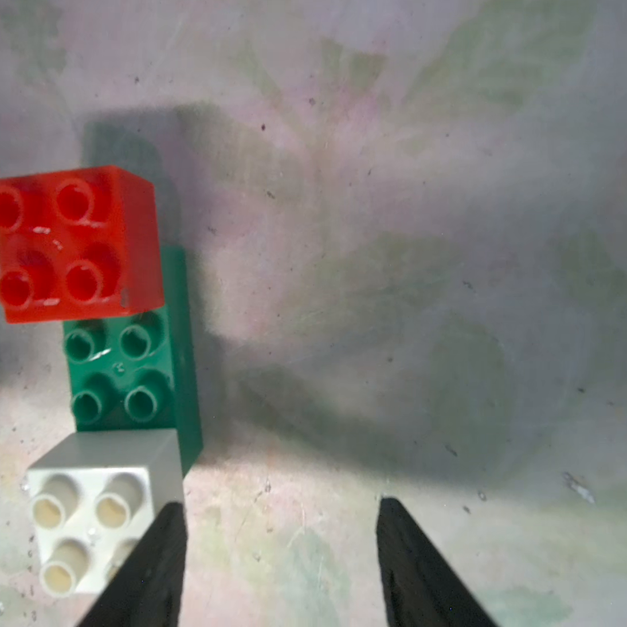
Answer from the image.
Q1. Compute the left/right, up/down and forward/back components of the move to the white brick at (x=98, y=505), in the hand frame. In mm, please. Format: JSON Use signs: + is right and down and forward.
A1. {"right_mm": -38, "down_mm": -11, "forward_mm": -7}

